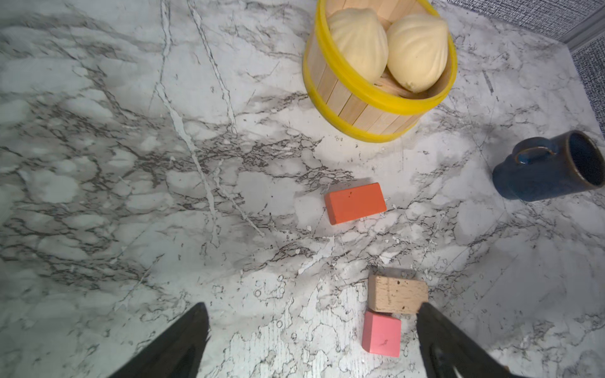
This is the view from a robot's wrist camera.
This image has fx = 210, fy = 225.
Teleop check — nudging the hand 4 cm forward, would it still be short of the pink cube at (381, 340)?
Yes.

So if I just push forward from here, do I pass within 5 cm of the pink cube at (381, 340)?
No.

